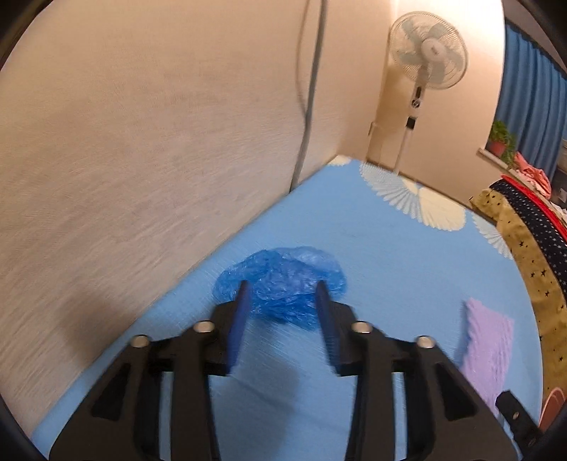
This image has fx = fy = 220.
1. how far is it the spot at pixel (284, 211) to the spot at pixel (329, 323)
Measure in centimetres. Answer in JSON.
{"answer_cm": 19.0}
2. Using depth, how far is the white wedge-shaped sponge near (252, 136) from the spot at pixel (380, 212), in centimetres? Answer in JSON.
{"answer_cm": null}
3. Can you see the crumpled blue plastic wad? Answer in JSON.
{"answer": true}
4. Looking at this photo, what's the depth of the spot at pixel (420, 166), in centimetres? Answer in JSON.
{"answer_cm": 118.1}
